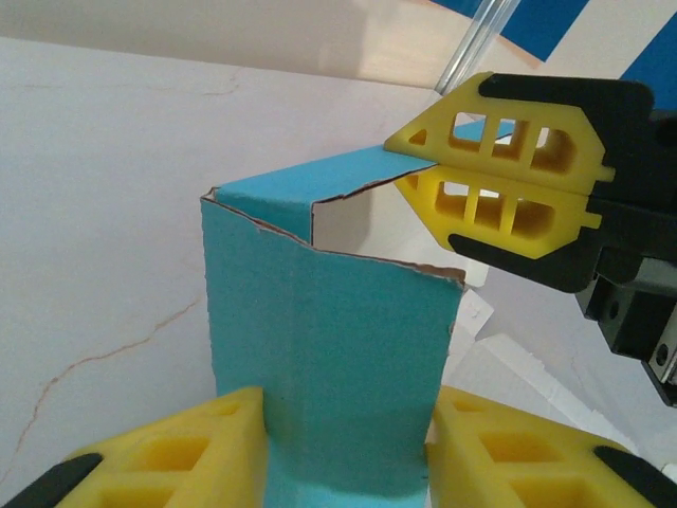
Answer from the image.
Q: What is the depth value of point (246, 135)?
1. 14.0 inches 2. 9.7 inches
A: 1. 14.0 inches
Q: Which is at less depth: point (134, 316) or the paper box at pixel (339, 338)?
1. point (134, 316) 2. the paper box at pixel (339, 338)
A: 2. the paper box at pixel (339, 338)
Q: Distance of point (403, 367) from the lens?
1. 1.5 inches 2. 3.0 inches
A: 2. 3.0 inches
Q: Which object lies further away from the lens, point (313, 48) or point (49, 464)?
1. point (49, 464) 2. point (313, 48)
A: 2. point (313, 48)
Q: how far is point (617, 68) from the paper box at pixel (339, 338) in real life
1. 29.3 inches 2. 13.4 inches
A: 1. 29.3 inches
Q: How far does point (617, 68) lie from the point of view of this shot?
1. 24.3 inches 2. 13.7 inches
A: 1. 24.3 inches
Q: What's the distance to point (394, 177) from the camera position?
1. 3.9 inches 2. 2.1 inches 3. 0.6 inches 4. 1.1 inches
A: 1. 3.9 inches
